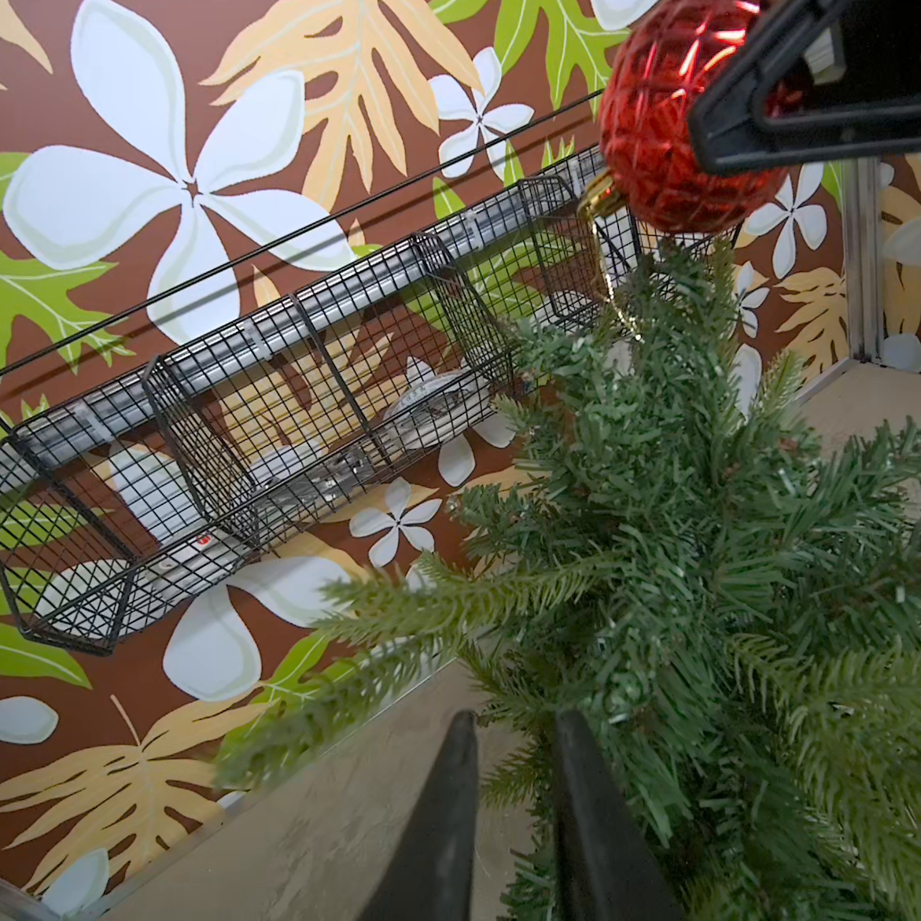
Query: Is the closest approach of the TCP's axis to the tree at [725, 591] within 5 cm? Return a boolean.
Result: false
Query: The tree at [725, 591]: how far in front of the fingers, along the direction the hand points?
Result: ~8.9 cm
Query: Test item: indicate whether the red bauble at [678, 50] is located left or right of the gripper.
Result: right
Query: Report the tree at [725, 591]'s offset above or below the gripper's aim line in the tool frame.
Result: down 4.6 cm
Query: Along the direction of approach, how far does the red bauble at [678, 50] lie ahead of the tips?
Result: ~8.7 cm
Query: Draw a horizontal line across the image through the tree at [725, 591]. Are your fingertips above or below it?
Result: below
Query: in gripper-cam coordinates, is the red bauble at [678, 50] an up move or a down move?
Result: up
